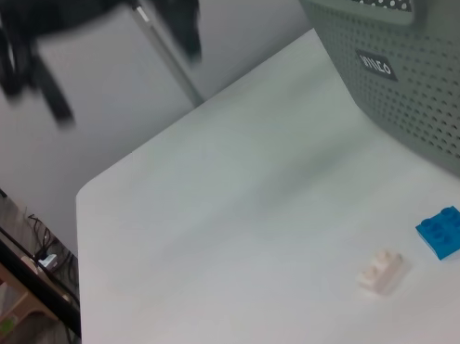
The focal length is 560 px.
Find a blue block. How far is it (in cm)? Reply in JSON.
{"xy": [446, 232], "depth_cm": 38.5}
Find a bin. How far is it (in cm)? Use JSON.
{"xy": [437, 56], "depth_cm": 32.3}
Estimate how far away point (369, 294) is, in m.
0.391
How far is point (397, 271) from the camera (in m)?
0.395
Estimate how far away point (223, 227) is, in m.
0.546
